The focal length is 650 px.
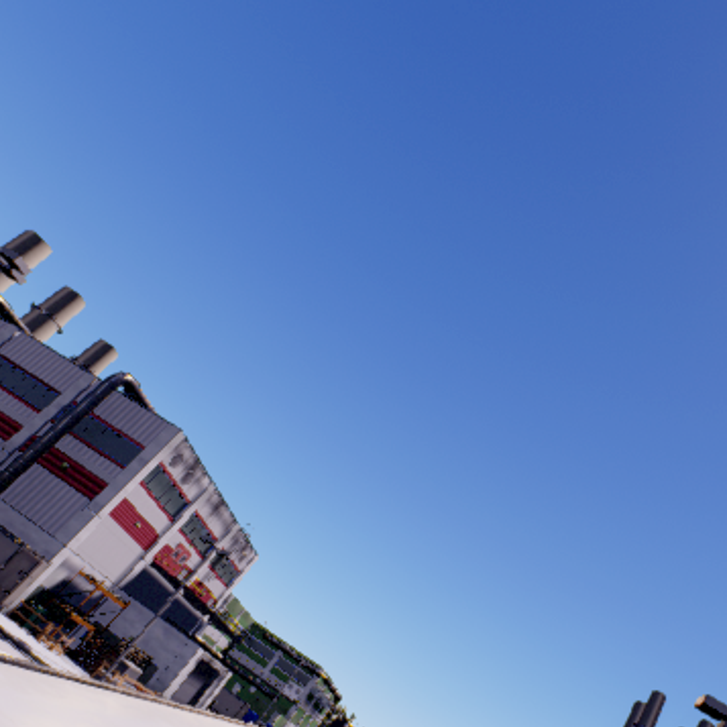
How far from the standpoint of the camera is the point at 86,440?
4704cm

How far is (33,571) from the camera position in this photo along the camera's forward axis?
113ft

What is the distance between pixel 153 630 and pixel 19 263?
3361 cm

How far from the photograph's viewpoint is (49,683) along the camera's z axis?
11.9 ft

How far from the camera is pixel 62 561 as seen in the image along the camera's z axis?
140 feet

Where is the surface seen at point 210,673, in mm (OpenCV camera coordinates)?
(-11414, 24297, 49853)

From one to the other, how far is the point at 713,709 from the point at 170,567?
1740 inches

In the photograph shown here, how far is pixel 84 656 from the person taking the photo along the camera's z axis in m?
45.3

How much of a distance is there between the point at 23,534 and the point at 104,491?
17.1 feet

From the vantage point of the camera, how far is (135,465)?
4529 centimetres

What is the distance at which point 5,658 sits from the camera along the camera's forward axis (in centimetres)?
344

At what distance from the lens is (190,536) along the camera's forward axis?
54.5 meters

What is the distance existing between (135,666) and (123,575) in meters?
10.2

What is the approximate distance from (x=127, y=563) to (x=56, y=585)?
585 centimetres

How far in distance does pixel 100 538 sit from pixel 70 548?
260cm

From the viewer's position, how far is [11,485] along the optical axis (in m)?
45.4

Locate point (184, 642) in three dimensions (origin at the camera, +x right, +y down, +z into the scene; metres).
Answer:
(-12.15, 19.91, 45.69)

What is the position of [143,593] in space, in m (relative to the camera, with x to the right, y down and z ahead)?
(-16.76, 18.56, 52.15)
